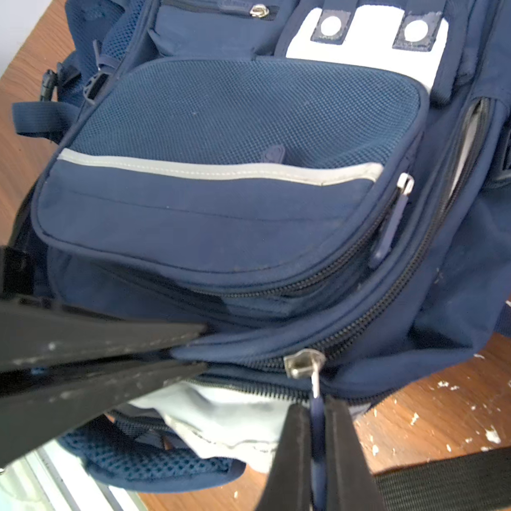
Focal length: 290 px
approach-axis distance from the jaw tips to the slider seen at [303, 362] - 0.6 in
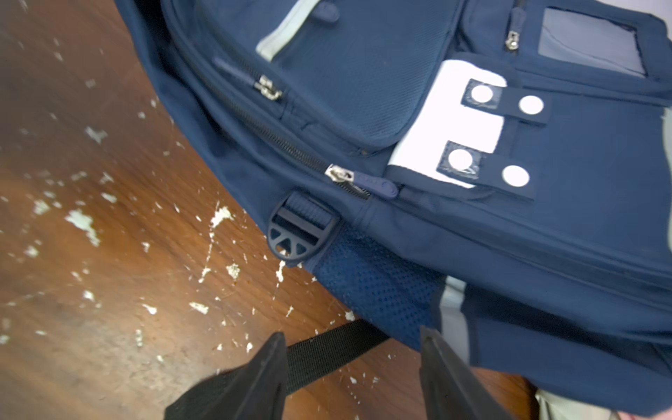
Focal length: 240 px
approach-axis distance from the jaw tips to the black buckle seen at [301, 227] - 2.6 in
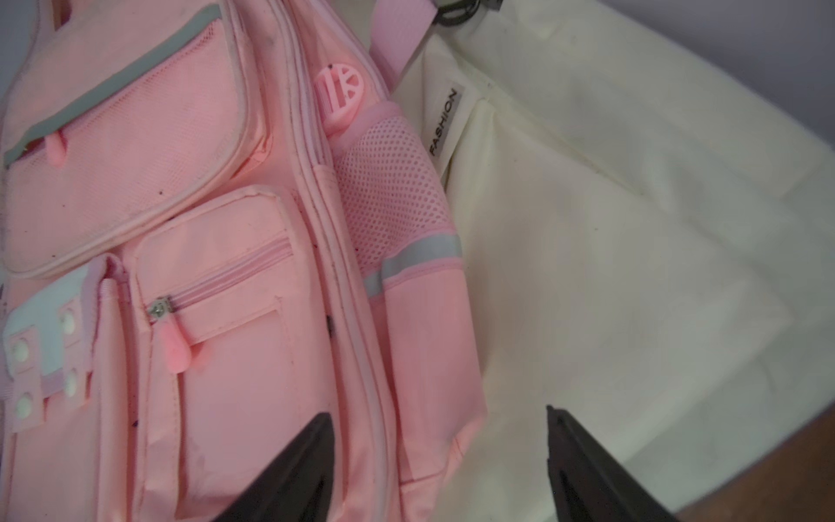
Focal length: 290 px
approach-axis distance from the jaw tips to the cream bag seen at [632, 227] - 2.8 in
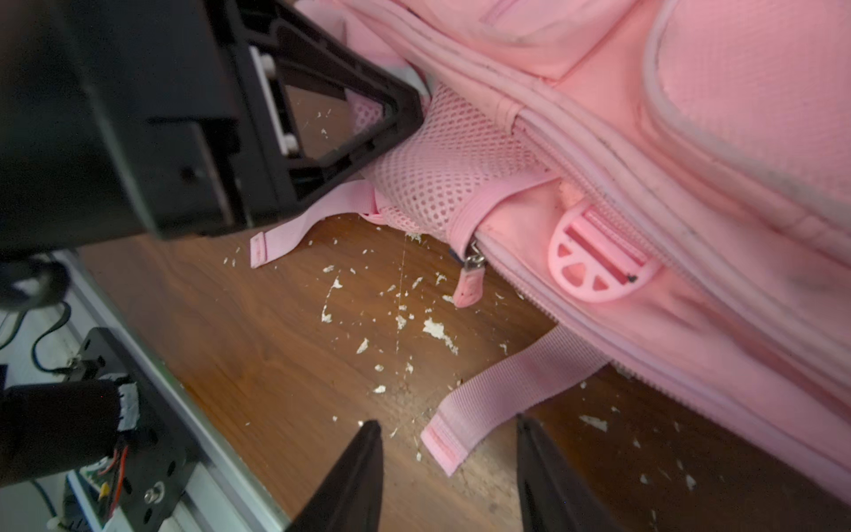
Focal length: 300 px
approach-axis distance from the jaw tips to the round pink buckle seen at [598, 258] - 1.6 in
